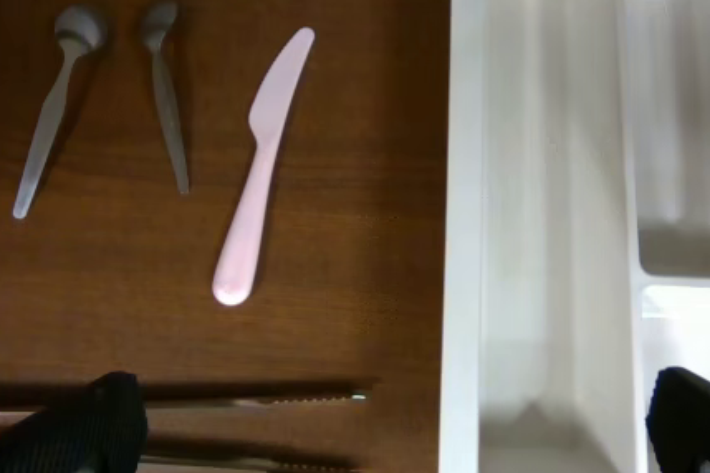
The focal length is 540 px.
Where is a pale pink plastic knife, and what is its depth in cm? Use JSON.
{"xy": [235, 272], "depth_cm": 29.9}
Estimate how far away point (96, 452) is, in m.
0.081
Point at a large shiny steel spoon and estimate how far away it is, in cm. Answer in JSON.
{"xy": [80, 28], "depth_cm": 32.4}
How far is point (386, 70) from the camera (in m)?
0.331
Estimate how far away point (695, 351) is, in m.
0.298
